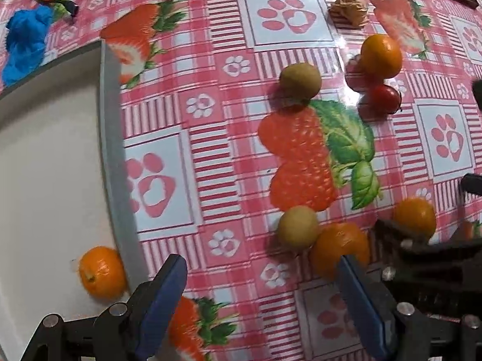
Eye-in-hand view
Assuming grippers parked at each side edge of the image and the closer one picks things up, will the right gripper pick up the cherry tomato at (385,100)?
yes
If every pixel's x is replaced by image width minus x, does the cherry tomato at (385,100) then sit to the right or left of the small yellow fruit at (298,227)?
left
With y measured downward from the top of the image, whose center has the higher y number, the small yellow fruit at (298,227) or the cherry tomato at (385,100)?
the small yellow fruit
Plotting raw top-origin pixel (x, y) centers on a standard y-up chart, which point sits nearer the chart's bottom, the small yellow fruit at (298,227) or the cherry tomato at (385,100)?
the cherry tomato
